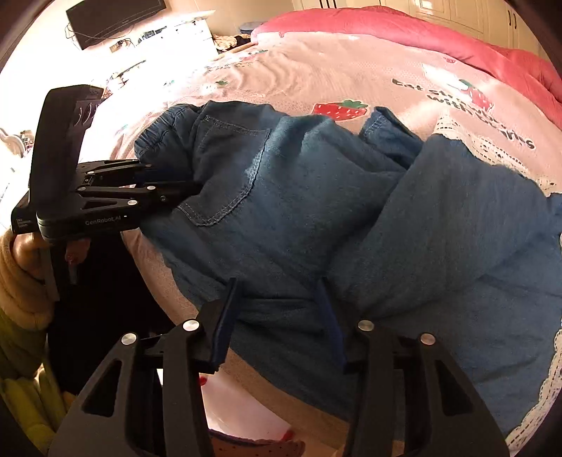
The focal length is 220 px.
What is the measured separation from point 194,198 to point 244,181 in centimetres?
3.8

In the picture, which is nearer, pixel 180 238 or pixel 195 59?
pixel 180 238

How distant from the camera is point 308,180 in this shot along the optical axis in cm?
12.5

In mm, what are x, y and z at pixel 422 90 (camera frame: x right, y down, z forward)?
(225, -220, 226)

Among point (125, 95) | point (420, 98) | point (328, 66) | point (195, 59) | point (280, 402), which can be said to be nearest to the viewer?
point (280, 402)

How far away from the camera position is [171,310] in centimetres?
15.0

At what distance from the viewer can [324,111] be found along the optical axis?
0.765ft

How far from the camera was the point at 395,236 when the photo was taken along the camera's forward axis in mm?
102

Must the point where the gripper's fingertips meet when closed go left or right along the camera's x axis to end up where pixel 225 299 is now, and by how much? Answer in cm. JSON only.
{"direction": "left", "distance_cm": 2.6}

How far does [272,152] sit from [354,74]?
298mm

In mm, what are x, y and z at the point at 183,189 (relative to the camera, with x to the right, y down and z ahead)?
(-68, -30, 142)

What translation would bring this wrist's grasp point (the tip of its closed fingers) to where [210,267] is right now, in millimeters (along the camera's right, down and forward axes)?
(-41, -15, -9)

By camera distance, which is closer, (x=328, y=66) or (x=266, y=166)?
(x=266, y=166)

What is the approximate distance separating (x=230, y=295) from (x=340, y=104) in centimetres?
26.3

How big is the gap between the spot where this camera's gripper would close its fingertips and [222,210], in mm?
62

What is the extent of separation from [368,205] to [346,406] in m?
0.111

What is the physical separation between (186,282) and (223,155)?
0.316ft

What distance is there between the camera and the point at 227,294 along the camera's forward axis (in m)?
0.096

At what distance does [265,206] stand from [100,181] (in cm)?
13.9

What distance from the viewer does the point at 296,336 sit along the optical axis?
10.4 centimetres

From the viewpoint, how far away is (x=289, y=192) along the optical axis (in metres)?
0.126

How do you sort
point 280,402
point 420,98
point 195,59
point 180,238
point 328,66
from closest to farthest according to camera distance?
point 280,402, point 180,238, point 420,98, point 328,66, point 195,59

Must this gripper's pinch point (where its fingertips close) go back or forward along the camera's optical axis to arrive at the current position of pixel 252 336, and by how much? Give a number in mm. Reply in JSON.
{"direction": "back", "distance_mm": 22}

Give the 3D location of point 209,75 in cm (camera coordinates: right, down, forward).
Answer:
(-19.5, -44.0, 46.8)

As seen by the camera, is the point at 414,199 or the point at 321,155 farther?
the point at 321,155

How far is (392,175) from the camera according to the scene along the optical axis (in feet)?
0.383

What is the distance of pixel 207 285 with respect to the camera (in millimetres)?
118
